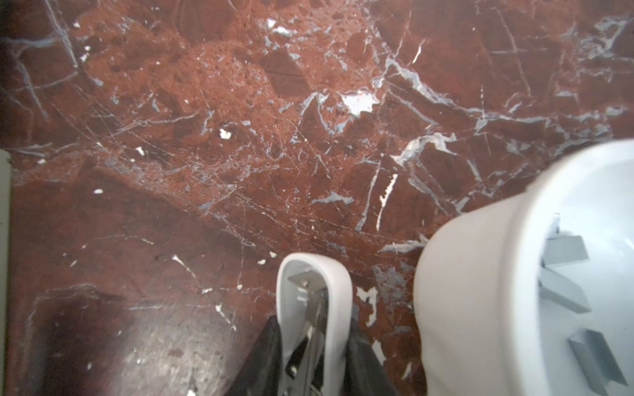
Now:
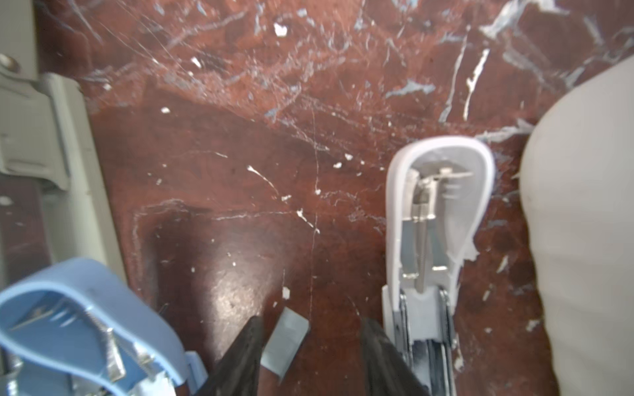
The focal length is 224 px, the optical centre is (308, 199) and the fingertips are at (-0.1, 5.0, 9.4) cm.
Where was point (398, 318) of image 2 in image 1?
out of view
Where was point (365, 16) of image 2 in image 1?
[300, 133]
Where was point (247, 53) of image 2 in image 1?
[191, 149]
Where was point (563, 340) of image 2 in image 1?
out of view
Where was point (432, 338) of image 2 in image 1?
out of view
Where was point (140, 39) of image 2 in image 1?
[88, 123]
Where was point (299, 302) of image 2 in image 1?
out of view
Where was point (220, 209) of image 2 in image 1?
[134, 298]
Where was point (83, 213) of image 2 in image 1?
out of view
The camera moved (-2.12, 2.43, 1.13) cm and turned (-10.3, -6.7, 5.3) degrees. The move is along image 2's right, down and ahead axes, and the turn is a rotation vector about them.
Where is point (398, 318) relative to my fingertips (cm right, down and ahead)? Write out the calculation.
Match in image 1: out of view, so can't triangulate
Estimated depth ~ 8.8 cm
Right of the camera ~ 3.5 cm
Down from the camera ~ 4.4 cm
Offset = (right, down, depth) - fingertips = (3.5, 4.4, 8.8) - (-0.1, 5.0, 9.4) = (3.6, -0.6, -0.6) cm
Would the fingertips close on that exact spot? maybe
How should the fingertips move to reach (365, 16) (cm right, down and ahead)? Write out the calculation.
Match in image 1: (300, 133)
Lens distortion: small
Without the rotation = (300, 133) rotated by (10.3, 6.7, -5.3) degrees = (318, 86)
Parallax in y = 86 - 16 = 70 px
Pixels from centre = 86 - 199 = -113 px
Depth = (focal length * move down - pixels from centre * move ahead) / parallax = (224 * 2.43 - (-113) * 1.13) / 70 = (544.32 - (-127.69)) / 70 = 672.01 / 70 = 9.6 cm
Right of the camera ~ 2.5 cm
Down from the camera ~ -7.4 cm
Offset = (right, down, depth) - fingertips = (2.5, -7.4, 9.6) - (-0.1, 5.0, 9.4) = (2.6, -12.4, 0.2) cm
Would the fingertips close on that exact spot? no
